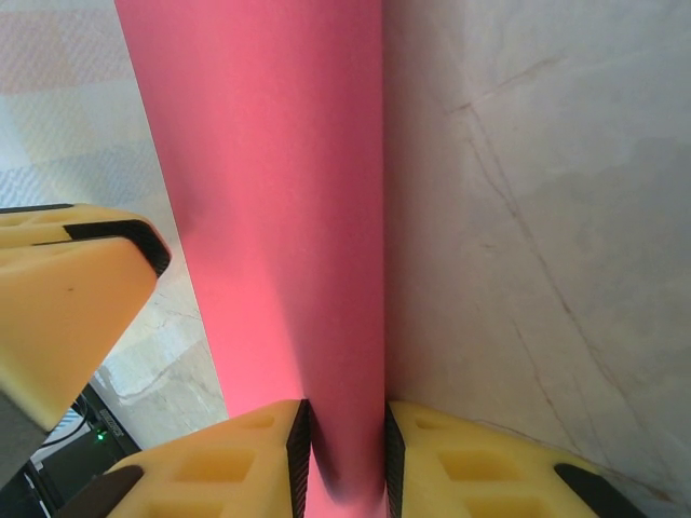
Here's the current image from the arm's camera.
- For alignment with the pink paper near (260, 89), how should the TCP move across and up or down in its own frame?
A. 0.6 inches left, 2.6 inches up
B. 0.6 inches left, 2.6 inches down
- A. 0.6 inches left, 2.6 inches up
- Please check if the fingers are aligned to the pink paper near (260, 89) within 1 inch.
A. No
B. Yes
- A. No
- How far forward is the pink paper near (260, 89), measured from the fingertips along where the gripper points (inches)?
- 0.3 inches
